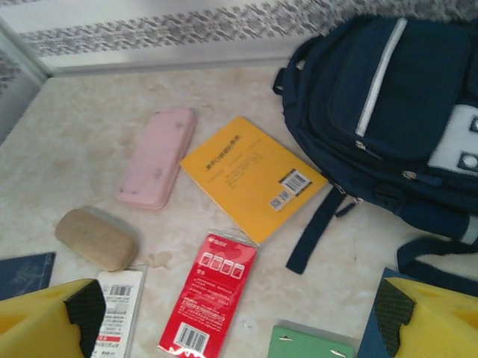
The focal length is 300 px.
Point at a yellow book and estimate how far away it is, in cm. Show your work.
Location: (259, 183)
Endpoints: (219, 205), (281, 145)
Span in the image = √((281 - 219)² + (205 - 145)²) = 86 px
True span ≈ 14.0 cm
Depth = focal length · true span / span in the image = 300 · 14.0 / 86 = 48.8 cm
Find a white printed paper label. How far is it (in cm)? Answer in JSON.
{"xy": [120, 286], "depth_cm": 43.0}
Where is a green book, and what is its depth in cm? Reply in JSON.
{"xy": [289, 343], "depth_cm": 33.6}
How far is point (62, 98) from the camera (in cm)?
72.9
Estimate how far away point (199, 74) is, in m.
0.646
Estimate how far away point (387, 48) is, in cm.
42.6
